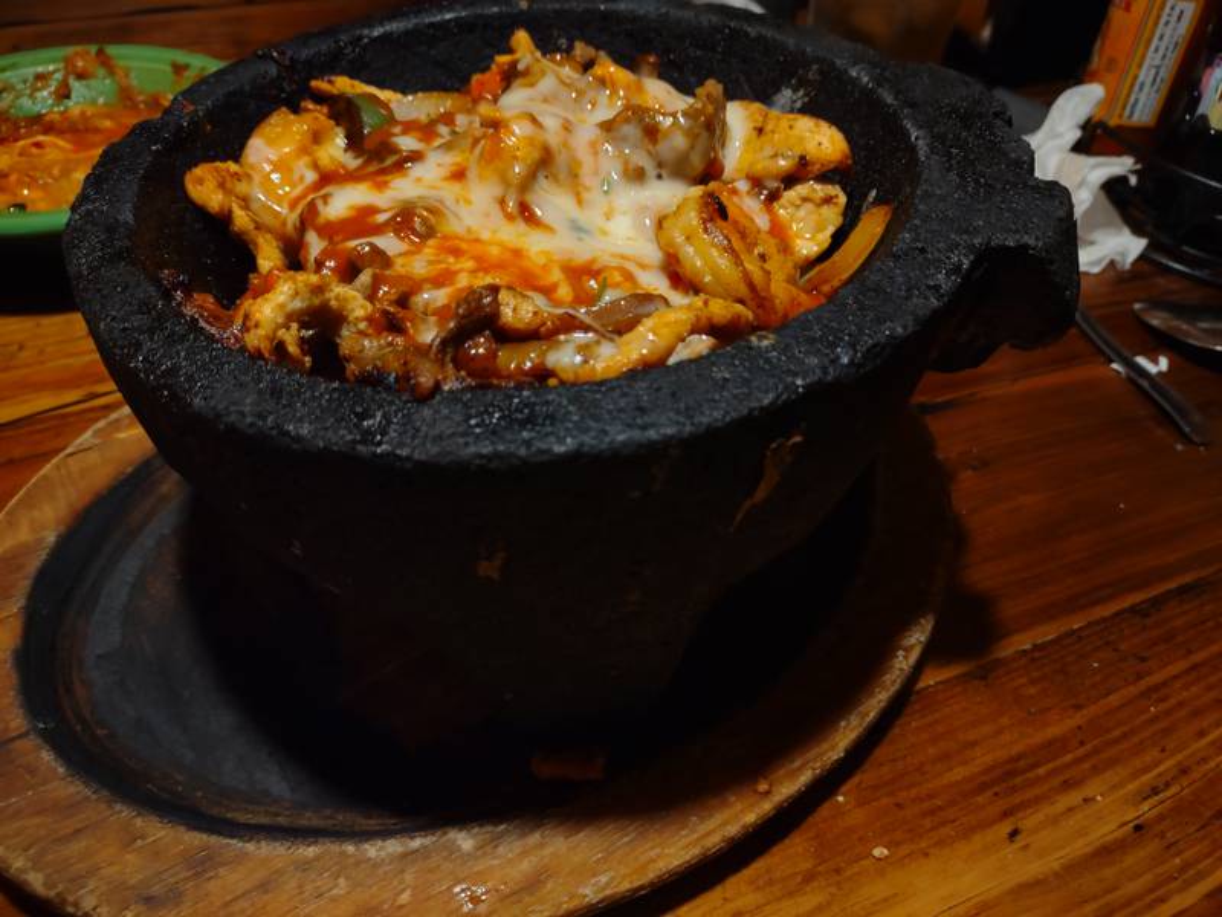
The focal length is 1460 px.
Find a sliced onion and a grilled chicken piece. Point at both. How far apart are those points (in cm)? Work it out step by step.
Sliced onion: at (850, 252), depth ~ 31.1 cm
Grilled chicken piece: at (781, 144), depth ~ 32.7 cm
Gap across the image ~ 2.9 cm
Depth gap = 32.7 - 31.1 = 1.6 cm
Straight-line distance = sqrt(gap across the image**2 + depth gap**2) = sqrt(2.9**2 + 1.6**2) = 3.3 cm
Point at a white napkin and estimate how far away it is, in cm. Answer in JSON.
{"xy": [1086, 181], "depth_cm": 48.7}
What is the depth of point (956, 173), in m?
0.288
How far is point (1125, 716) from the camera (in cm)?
32.7
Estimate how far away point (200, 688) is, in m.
0.324
